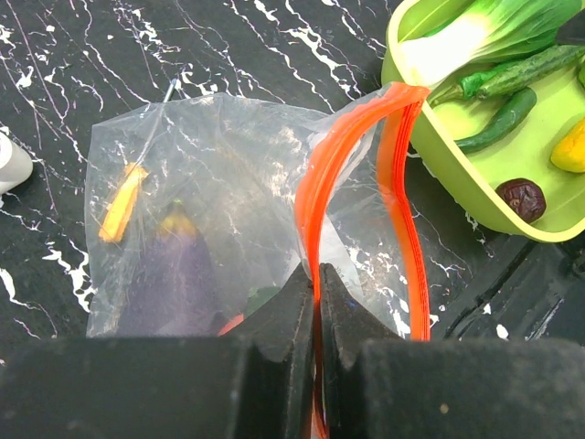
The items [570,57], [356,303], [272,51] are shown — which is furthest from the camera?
[570,57]

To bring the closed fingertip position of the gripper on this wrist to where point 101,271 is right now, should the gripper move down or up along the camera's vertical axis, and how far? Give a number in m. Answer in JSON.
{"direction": "down", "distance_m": 0.024}

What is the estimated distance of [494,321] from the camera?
0.40 m

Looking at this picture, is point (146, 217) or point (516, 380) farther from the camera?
point (146, 217)

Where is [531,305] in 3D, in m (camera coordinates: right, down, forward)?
(0.265, 0.096, 0.414)

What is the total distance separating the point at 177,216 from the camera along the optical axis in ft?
1.19

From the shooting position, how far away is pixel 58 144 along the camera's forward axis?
35.4cm

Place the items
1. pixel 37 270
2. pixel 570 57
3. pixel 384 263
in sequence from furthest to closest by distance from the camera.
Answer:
pixel 570 57 → pixel 384 263 → pixel 37 270

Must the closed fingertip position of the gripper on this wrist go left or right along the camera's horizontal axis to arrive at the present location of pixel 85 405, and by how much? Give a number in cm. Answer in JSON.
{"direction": "left", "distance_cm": 2.5}

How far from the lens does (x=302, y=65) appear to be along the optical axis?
1.366 feet

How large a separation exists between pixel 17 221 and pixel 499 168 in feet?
1.56

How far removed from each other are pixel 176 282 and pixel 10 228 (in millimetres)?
136

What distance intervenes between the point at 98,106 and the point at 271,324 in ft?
1.15

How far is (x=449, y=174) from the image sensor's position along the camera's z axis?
379mm

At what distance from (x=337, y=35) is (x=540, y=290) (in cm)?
36.4

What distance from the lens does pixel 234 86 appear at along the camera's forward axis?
0.40 metres

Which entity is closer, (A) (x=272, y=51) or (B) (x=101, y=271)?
(B) (x=101, y=271)

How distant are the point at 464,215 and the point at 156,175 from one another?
31.7 centimetres

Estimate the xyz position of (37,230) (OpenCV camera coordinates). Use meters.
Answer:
(-0.207, 0.009, 0.336)

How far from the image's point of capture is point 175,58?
15.38 inches

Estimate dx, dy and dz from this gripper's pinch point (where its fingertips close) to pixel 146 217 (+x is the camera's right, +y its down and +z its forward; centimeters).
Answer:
(-13.6, -2.1, 20.7)

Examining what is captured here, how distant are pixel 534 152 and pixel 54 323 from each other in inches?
20.51

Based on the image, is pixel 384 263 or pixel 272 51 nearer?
pixel 384 263

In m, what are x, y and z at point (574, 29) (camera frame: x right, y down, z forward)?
(0.228, -0.154, 0.300)

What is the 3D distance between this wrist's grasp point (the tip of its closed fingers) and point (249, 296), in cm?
21.8

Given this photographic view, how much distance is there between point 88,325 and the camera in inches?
12.96

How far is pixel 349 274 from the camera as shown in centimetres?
38.1
